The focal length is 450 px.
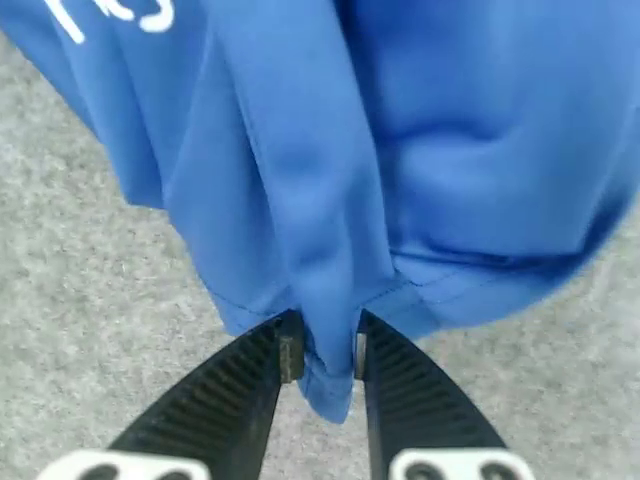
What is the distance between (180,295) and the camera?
0.160m

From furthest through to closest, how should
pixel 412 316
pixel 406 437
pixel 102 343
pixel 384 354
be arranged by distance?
pixel 102 343, pixel 412 316, pixel 384 354, pixel 406 437

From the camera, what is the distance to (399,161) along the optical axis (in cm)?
12.1

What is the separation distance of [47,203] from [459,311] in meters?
0.135

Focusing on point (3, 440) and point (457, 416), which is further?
point (3, 440)

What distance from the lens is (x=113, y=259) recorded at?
0.505ft

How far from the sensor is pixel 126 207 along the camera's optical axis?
146 mm

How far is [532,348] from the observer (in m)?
0.165

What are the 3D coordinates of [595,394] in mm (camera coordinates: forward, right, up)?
(174, 102, -59)

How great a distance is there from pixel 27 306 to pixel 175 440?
11.6cm

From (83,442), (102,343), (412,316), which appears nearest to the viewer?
(412,316)

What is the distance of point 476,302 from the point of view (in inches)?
5.34

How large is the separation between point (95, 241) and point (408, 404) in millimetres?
116

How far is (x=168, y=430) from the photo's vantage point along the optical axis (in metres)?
0.084

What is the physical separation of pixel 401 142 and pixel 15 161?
118 millimetres

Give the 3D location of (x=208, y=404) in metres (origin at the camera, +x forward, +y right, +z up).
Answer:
(0.092, -0.025, -0.033)

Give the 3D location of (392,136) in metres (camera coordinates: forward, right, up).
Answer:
(0.119, 0.017, 0.027)

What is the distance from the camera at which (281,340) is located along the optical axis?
118 mm

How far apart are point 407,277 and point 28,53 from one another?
122 millimetres

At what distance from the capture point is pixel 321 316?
0.128 metres

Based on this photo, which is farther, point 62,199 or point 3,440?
point 3,440

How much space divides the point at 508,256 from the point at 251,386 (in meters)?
0.079

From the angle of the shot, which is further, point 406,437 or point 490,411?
point 490,411
